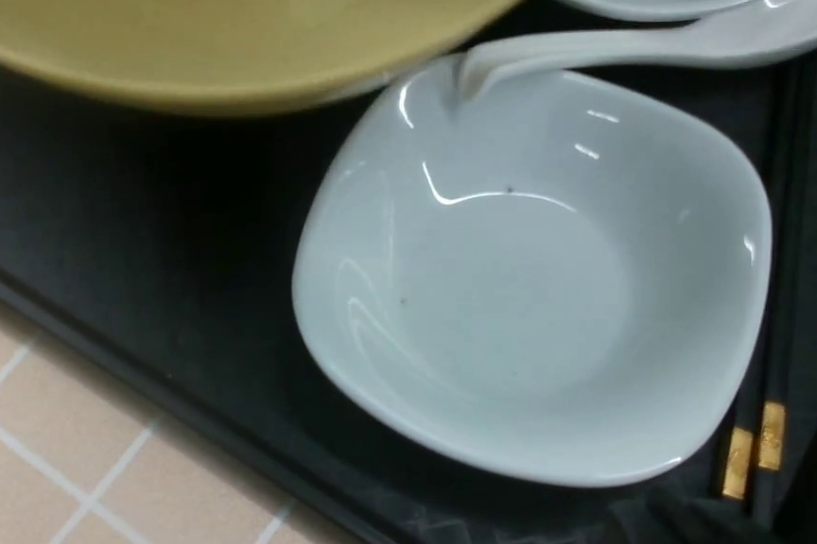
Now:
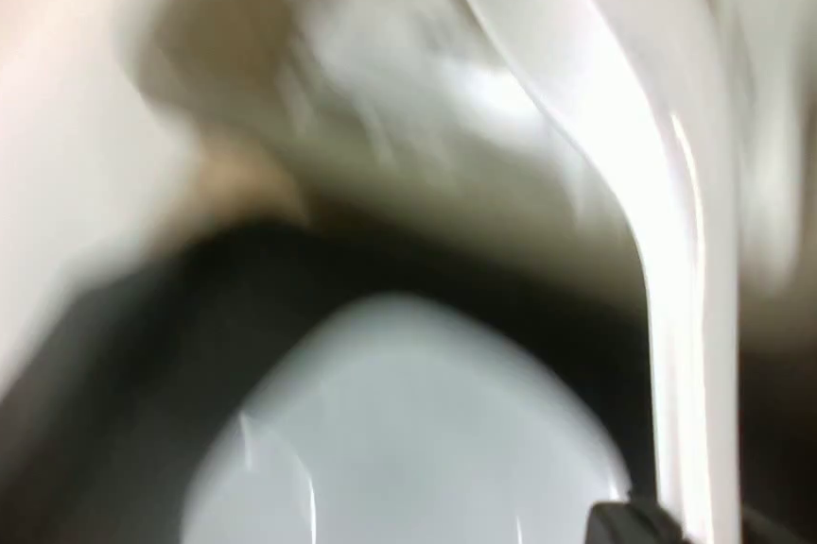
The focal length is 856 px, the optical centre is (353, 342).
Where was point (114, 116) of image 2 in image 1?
out of view
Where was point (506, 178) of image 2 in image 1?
out of view
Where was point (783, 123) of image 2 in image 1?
out of view
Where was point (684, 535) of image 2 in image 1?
on the gripper
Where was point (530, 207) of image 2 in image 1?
out of view
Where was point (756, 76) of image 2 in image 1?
out of view
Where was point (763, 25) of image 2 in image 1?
out of view
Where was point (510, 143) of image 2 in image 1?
out of view
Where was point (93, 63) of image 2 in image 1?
out of view
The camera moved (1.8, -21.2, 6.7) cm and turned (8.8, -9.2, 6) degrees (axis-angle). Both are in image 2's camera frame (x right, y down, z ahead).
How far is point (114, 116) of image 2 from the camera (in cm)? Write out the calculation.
Match in image 1: out of view, so can't triangulate
Depth ≈ 40.6 cm
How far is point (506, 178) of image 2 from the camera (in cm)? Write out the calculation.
Match in image 1: out of view, so can't triangulate
Depth ≈ 26.0 cm
